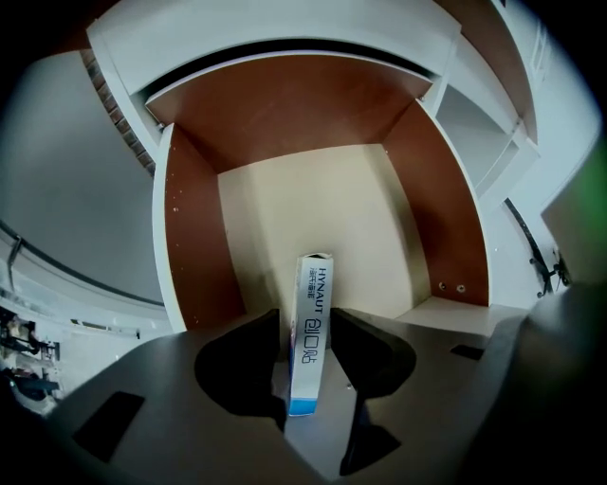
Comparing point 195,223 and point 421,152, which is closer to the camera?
point 195,223

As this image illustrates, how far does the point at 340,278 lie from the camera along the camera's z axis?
0.548 feet

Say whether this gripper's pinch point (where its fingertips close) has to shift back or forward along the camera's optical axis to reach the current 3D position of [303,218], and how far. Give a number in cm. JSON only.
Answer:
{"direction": "forward", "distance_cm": 6.0}

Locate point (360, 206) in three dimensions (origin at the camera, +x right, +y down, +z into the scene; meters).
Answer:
(0.073, -0.044, 0.177)

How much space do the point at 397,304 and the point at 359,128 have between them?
0.245 metres

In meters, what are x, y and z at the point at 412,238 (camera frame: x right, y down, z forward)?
(0.155, -0.003, 0.179)

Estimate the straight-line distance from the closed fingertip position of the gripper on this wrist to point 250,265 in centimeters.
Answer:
9.0

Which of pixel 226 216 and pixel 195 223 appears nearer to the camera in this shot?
pixel 195 223

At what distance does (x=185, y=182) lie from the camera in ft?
0.317

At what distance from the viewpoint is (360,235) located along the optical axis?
0.570 ft

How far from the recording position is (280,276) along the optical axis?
16.2cm

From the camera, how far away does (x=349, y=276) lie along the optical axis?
0.552ft

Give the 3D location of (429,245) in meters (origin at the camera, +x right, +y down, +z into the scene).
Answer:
(0.178, 0.008, 0.167)

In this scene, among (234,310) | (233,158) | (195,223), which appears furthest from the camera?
(233,158)

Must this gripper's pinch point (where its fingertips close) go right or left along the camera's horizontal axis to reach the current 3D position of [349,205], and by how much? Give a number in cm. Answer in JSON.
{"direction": "right", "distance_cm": 4.9}

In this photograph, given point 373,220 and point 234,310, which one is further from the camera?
point 373,220

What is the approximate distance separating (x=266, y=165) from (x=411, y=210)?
0.216m

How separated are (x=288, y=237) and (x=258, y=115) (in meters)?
0.133

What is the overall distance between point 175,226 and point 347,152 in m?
0.217

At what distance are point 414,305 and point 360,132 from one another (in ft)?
0.855

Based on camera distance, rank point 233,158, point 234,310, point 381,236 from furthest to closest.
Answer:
1. point 381,236
2. point 233,158
3. point 234,310

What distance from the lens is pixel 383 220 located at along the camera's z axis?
7.01 inches

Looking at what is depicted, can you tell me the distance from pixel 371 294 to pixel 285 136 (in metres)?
0.220

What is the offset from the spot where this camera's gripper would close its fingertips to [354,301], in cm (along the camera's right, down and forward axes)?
(5.4, 2.3, 5.6)

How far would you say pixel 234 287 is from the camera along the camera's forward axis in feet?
0.479

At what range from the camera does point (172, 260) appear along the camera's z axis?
0.223 feet

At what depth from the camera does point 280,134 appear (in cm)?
14.0
